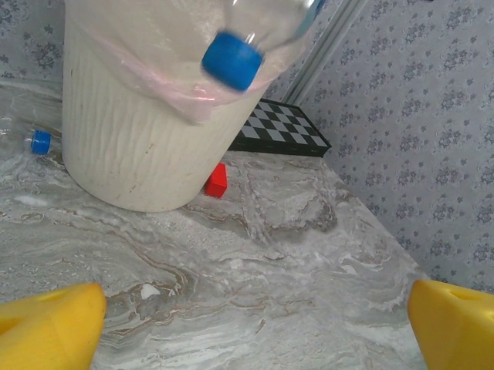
### In a nearest-first ordering of the blue cap seen at (232, 62) and the bottle seen at (261, 26) by distance from the camera, would placing the bottle seen at (261, 26) second be correct or wrong?
Correct

### Would a stick that only spans the distance from the camera to the blue cap seen at (232, 62) be long enough to touch the bottle seen at (261, 26) from the camera?
No

